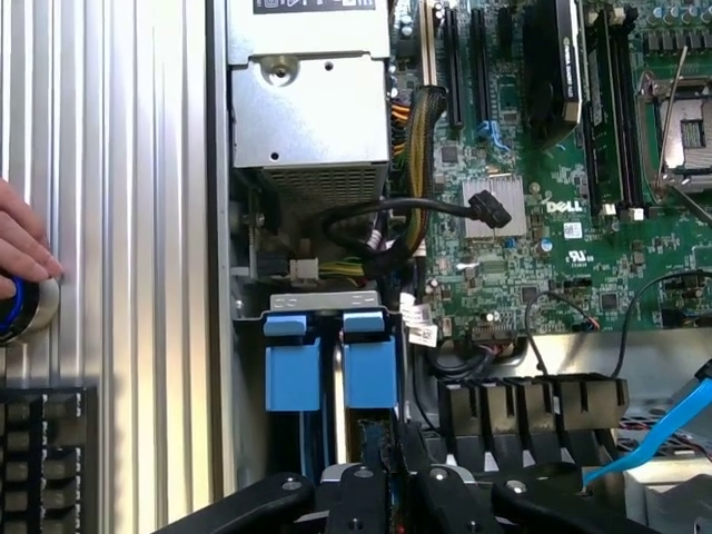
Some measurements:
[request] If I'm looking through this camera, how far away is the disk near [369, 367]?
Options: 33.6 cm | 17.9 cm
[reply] 17.9 cm
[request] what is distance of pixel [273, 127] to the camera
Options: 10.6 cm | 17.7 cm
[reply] 17.7 cm
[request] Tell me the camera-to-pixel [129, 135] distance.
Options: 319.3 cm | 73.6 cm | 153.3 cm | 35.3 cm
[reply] 35.3 cm
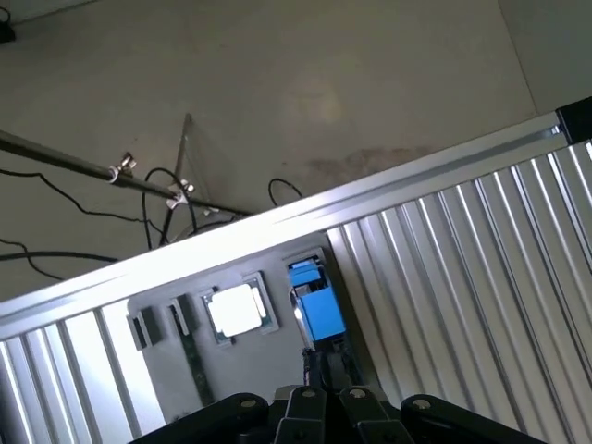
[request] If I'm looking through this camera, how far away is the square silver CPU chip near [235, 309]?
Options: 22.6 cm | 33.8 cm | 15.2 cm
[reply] 33.8 cm
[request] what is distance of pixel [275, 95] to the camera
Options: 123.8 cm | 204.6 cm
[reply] 123.8 cm
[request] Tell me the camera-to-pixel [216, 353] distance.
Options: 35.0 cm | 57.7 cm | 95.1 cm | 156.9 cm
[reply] 35.0 cm
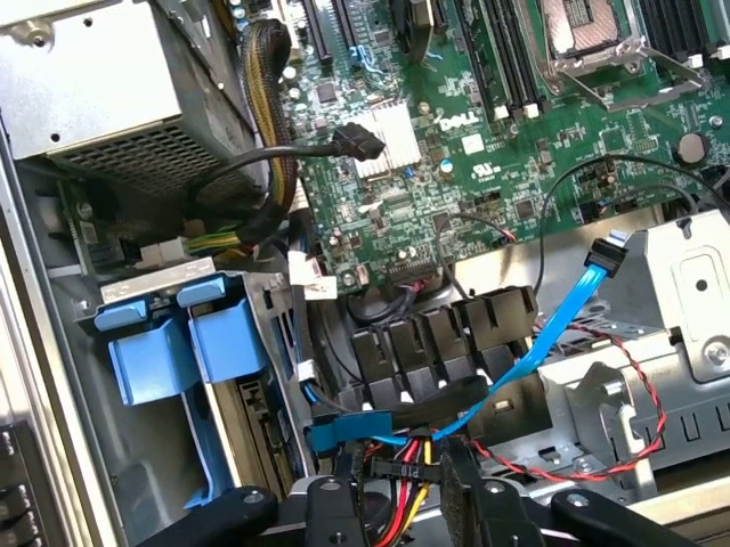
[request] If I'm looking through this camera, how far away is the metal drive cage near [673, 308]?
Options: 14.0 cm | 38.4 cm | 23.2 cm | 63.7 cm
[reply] 23.2 cm
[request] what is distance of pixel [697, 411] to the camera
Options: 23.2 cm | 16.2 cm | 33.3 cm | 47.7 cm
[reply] 23.2 cm
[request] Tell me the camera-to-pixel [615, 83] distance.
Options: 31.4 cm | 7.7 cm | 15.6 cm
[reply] 31.4 cm
